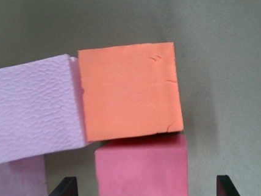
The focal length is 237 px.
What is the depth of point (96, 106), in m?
0.152
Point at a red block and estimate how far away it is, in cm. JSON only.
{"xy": [143, 189], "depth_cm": 14.2}
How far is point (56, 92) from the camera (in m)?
0.149
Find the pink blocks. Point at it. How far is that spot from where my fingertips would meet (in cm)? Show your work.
Where the fingertips would meet: at (147, 178), depth ≈ 16.4 cm
Pink blocks: at (33, 109), depth ≈ 14.9 cm
Forward = object depth - fingertip depth = 14.9 - 16.4 = -1.5 cm
Right of the fingertips ≈ -7.1 cm
Down from the fingertips ≈ -4.9 cm
Straight-line distance = √(forward² + right² + down²) = √((-1.5)² + (-7.1)² + (-4.9)²) = 8.8 cm
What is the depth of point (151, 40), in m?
0.212
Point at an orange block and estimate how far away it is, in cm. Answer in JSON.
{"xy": [129, 92], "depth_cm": 15.1}
